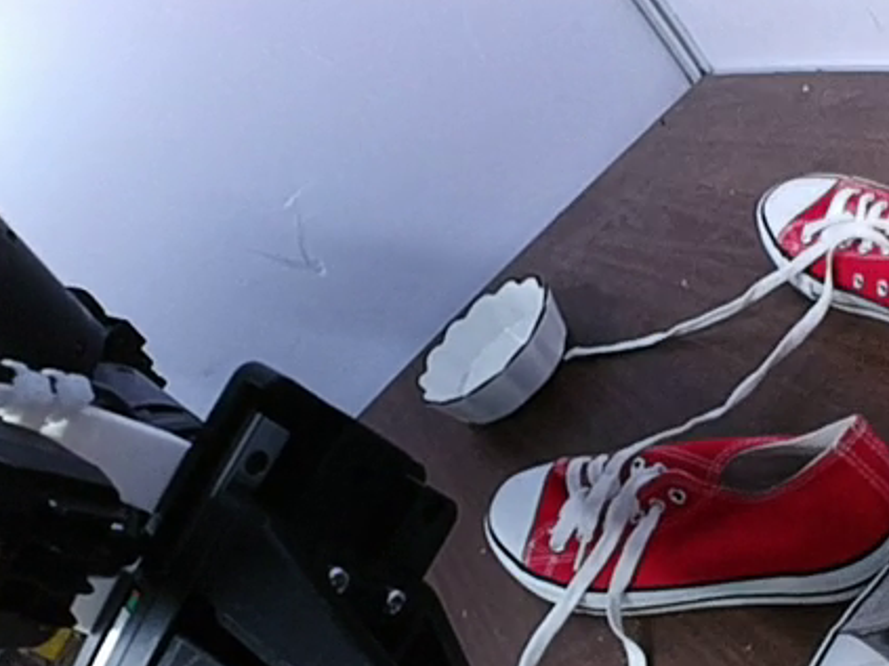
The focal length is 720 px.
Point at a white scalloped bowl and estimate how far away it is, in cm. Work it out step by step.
Location: (494, 345)
Endpoints: (436, 408), (556, 303)
Size in pixels = √((556 − 436)² + (408 − 303)²) = 159 px
Actual size ≈ 12.6 cm
Depth = focal length × actual size / size in pixels = 720 × 12.6 / 159 = 57.1 cm
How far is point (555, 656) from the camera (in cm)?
37.6
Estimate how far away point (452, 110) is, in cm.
74.7
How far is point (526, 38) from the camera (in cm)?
74.2
